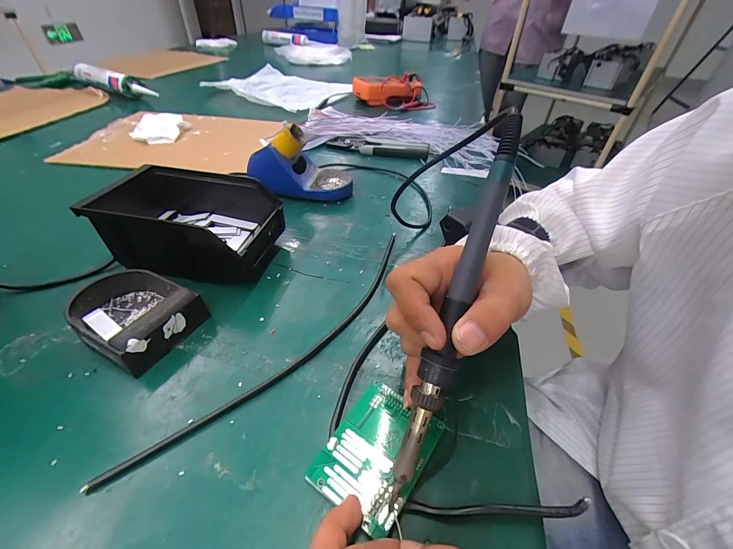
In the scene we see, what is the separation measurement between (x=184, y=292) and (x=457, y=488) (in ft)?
0.859

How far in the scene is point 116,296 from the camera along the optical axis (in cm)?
31.7

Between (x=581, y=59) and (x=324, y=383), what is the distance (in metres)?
2.198

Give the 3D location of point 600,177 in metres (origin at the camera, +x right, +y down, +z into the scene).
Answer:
(0.228, -0.095, 0.316)

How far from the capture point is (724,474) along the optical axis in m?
0.203

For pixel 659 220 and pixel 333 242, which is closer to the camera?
pixel 659 220

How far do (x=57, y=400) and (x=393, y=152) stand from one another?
0.559 meters

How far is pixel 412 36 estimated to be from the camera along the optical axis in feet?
5.788

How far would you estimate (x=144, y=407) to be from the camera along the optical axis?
0.243m

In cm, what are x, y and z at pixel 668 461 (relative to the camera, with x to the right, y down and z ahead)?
(24.2, 15.0, 25.9)

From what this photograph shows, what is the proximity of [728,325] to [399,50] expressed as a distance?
1884 millimetres

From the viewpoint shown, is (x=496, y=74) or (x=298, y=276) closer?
(x=298, y=276)

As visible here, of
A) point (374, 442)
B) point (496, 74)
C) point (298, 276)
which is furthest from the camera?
point (496, 74)

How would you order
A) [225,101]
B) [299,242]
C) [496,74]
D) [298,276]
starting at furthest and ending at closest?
[496,74]
[225,101]
[299,242]
[298,276]

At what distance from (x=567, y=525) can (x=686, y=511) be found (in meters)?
0.142

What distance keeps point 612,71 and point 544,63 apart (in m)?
0.321

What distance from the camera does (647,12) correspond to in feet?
5.047

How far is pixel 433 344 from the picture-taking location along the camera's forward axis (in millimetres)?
181

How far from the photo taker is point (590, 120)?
2232 mm

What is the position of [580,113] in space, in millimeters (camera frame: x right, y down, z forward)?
(1498, -1124, 2261)

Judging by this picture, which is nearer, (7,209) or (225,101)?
(7,209)

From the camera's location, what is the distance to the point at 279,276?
1.162ft

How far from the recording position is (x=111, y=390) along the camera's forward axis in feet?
0.829
